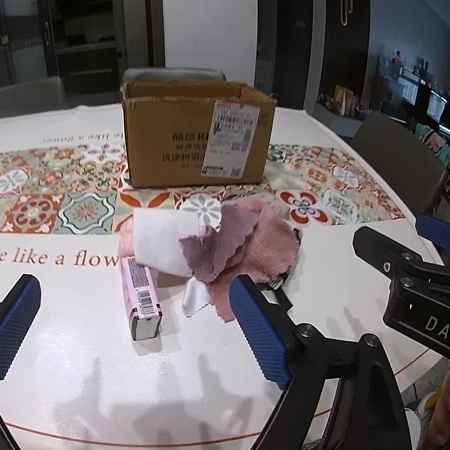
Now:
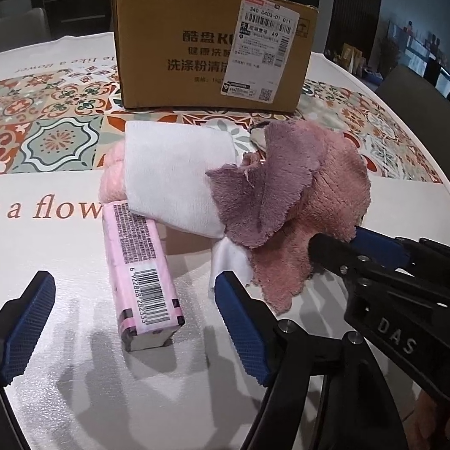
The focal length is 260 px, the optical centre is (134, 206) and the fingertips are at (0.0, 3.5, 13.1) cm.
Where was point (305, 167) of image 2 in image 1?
[241, 233]
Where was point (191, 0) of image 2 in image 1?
[178, 110]
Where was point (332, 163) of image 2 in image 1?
[263, 227]
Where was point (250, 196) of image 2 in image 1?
[207, 252]
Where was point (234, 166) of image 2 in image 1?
[195, 236]
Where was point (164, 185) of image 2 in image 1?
[154, 247]
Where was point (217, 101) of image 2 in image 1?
[199, 180]
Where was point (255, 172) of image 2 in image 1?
[208, 238]
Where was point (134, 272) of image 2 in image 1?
[138, 292]
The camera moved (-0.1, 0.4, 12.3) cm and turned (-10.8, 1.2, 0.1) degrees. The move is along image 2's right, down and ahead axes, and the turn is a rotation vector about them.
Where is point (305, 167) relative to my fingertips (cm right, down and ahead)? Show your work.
Same point in image 1: (241, 233)
Lens distortion: too large to triangulate
Estimated depth ≈ 14.1 cm
Right of the camera ≈ 11.1 cm
Down from the camera ≈ -2.5 cm
Offset = (right, down, depth) - fingertips = (11.1, -2.5, 14.1) - (0.0, 3.5, 13.1) = (11.1, -6.0, 1.0) cm
If I closed now, would that point be between the fingertips? no
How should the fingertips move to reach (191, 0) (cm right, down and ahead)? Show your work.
Same point in image 1: (178, 110)
Lens distortion: too large to triangulate
Estimated depth ≈ 18.6 cm
Right of the camera ≈ 5.5 cm
Down from the camera ≈ -19.8 cm
Offset = (right, down, depth) - fingertips = (5.5, -19.8, 18.6) - (0.0, 3.5, 13.1) = (5.5, -23.3, 5.5) cm
If I closed now, would that point be between the fingertips? no
